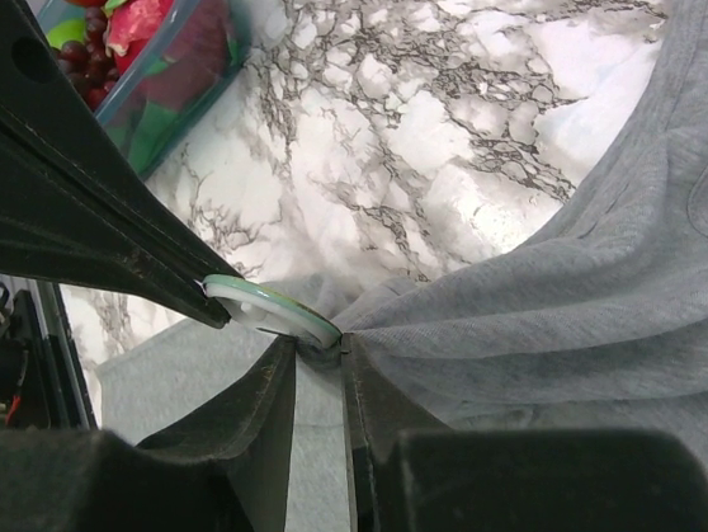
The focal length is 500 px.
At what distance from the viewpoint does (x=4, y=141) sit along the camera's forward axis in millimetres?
104

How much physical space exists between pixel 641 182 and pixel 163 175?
0.395 m

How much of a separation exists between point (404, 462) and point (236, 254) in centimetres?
35.4

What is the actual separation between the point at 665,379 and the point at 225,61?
1.283ft

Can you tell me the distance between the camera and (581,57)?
263 millimetres

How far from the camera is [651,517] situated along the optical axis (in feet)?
0.100

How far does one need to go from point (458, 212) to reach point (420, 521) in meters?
0.259

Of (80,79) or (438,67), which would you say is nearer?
(438,67)

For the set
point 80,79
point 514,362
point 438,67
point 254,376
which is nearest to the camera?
point 254,376

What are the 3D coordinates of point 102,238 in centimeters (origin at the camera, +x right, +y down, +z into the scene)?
(-6.2, -0.7, 11.9)

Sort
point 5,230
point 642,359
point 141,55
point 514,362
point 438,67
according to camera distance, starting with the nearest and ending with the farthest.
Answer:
point 5,230 → point 642,359 → point 514,362 → point 438,67 → point 141,55

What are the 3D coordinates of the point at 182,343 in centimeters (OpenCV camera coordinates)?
(-13.3, 6.0, 37.9)

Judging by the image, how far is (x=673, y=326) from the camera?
176 mm

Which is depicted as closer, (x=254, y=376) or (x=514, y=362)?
(x=254, y=376)

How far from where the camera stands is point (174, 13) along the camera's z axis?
1.145 feet

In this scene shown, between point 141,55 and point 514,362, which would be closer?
point 514,362

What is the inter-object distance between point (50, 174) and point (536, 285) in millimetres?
160

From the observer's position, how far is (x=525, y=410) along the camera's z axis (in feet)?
0.745

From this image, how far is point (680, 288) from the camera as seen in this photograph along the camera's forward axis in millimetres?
182

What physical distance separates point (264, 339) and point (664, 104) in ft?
0.834

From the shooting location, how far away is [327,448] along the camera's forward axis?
283mm

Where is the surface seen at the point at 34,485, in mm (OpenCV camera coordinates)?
(-21, 14, 31)

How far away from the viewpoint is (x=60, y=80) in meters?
0.109
